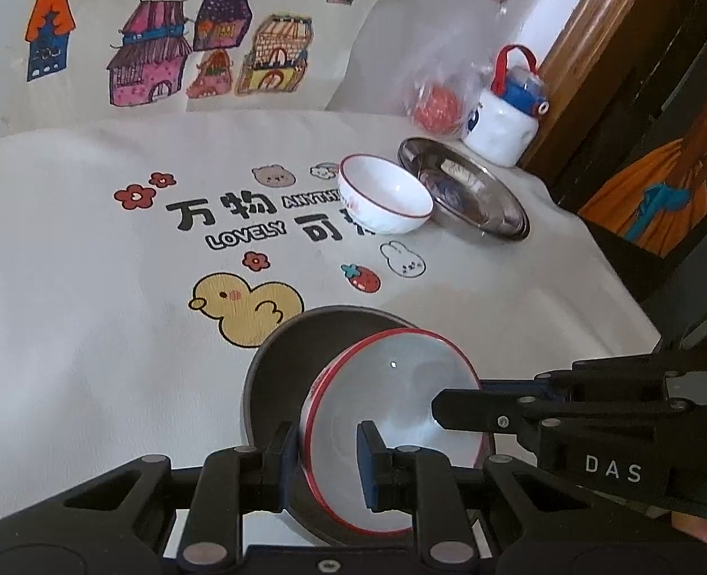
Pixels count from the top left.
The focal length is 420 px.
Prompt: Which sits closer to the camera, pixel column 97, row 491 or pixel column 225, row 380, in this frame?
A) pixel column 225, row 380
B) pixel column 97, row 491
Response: B

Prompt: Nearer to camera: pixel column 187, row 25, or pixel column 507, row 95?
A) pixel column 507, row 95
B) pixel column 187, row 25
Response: B

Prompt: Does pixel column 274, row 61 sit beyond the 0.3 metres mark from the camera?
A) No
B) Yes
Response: B

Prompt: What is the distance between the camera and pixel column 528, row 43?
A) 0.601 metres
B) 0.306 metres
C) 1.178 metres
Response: A

